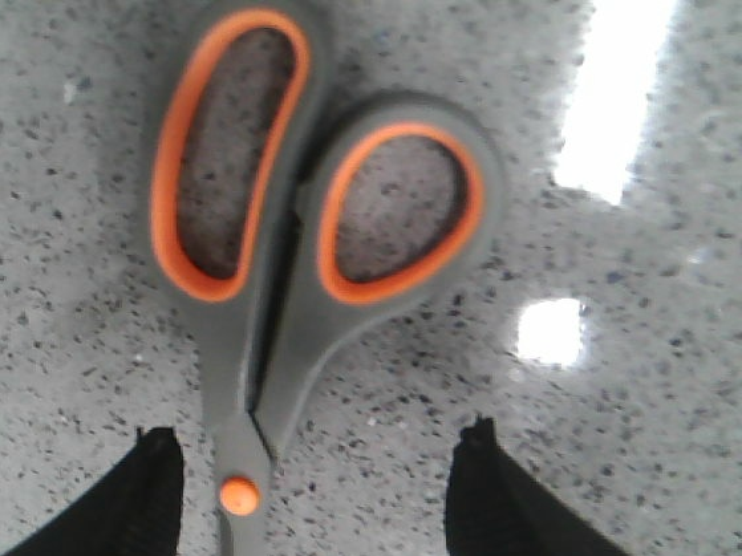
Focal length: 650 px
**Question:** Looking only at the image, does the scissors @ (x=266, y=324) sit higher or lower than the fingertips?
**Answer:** Higher

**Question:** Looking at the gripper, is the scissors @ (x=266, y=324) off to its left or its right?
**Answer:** Left

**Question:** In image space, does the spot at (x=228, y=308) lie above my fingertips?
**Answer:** Yes

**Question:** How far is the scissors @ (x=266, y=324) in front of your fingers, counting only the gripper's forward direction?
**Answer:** 4.6 cm

